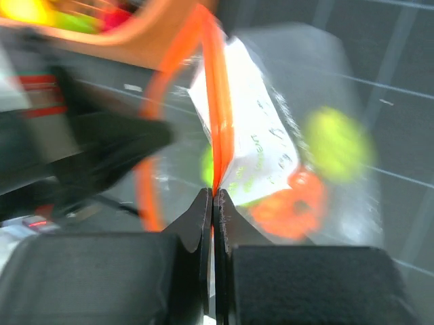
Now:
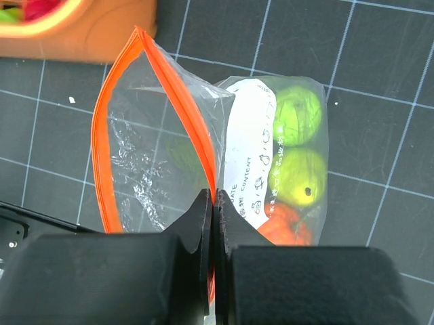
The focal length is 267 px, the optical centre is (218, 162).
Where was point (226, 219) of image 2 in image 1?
on the gripper
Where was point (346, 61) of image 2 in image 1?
[400, 60]
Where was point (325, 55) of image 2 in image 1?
[377, 55]
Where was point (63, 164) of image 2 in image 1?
hidden
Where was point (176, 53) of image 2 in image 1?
hidden
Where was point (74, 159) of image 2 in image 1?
hidden
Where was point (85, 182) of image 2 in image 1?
hidden
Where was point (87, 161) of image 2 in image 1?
hidden
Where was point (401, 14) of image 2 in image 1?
out of view
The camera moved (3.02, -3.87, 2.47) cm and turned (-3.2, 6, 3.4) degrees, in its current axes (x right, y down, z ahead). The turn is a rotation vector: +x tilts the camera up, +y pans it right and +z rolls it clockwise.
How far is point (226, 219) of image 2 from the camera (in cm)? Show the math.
Same point in image 1: it moves with the camera, so can't triangulate
Depth by eye ≈ 9.8 cm
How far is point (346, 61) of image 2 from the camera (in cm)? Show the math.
Same point in image 1: (400, 60)
Lens distortion: small
Without the rotation = (400, 60) rotated by (3.2, -6, -3.4) degrees = (359, 40)
Disparity in y = 40 - 61 = -21 px
Pixels from centre = 40 - 162 = -122 px
Depth = (focal length × move down - pixels from centre × move ahead) / disparity = (267 × (-3.87) - (-122) × 2.47) / (-21) = (-1033.29 - (-301.34)) / (-21) = -731.95 / (-21) = 34.9 cm
